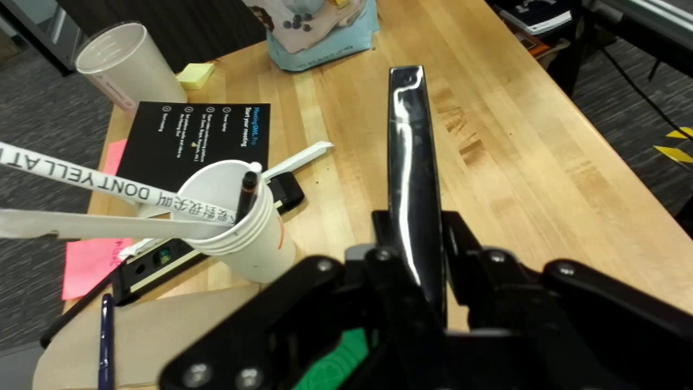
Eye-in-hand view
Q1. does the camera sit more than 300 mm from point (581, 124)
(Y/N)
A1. Y

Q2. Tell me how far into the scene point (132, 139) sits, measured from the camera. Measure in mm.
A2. 490 mm

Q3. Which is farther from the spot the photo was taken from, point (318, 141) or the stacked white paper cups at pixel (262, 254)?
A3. point (318, 141)

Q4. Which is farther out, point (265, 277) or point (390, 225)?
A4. point (265, 277)

